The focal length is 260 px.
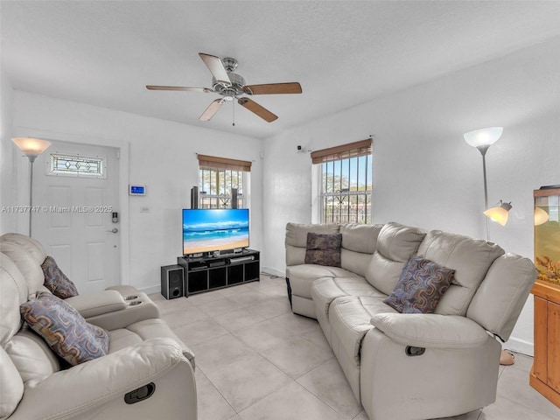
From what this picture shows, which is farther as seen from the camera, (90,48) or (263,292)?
(263,292)

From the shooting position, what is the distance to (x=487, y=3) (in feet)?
5.67

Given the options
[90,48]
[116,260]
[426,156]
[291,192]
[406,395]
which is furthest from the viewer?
[291,192]

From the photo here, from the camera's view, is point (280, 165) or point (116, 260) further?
point (280, 165)

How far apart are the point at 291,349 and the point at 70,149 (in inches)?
143

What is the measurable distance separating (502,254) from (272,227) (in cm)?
360

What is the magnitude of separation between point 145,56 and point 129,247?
2528 mm

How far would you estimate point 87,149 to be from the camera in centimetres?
353

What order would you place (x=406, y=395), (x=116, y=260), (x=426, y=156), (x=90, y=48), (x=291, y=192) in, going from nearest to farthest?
(x=406, y=395) < (x=90, y=48) < (x=426, y=156) < (x=116, y=260) < (x=291, y=192)

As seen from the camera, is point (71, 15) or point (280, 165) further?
point (280, 165)

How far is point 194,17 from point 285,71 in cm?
97

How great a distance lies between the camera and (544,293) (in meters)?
1.71

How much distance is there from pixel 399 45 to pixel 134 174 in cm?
356

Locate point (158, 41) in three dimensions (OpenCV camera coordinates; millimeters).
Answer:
(-963, -1339, 2096)

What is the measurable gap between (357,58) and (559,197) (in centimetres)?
181

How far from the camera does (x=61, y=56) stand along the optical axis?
232 centimetres

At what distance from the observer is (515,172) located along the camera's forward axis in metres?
2.28

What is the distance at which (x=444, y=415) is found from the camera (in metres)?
1.49

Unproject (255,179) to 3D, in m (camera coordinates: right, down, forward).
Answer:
(-0.47, -0.57, 5.01)

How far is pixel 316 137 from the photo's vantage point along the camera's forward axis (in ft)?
13.4

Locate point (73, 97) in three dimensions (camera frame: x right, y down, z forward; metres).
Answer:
(-2.52, -1.37, 3.21)

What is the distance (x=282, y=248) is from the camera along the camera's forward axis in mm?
4664

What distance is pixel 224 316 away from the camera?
3.05 m
